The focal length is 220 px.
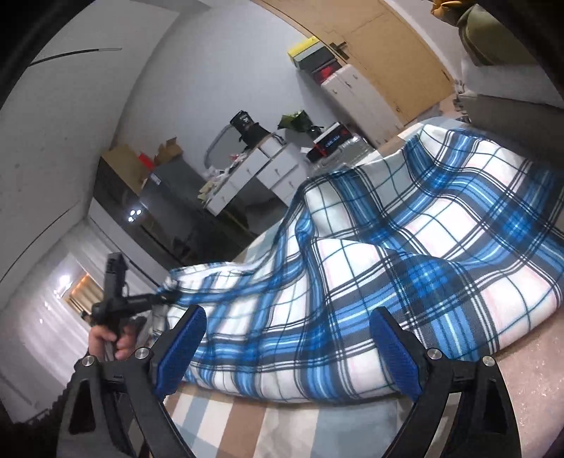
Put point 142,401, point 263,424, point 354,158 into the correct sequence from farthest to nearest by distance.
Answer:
point 354,158
point 263,424
point 142,401

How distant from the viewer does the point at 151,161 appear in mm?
2064

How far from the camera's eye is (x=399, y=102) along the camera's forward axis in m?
1.459

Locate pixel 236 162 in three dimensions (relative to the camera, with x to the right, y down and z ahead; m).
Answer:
(-0.445, -0.670, 1.767)

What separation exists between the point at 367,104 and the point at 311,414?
5.474 feet

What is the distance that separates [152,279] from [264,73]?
2652 mm

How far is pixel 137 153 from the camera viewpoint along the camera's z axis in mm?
2108

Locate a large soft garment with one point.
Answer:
(405, 247)

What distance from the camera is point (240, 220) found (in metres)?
2.109

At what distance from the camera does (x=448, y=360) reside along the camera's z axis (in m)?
0.060

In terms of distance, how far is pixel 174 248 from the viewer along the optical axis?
2274mm

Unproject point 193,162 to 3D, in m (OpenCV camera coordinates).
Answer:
(-1.029, -0.848, 2.121)

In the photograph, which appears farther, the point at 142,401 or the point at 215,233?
the point at 215,233

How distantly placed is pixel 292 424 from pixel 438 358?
6.25 inches

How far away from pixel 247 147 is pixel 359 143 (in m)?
0.926

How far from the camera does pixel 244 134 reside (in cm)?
159.7

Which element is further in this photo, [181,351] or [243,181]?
[243,181]

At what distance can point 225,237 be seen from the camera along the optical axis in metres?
2.077
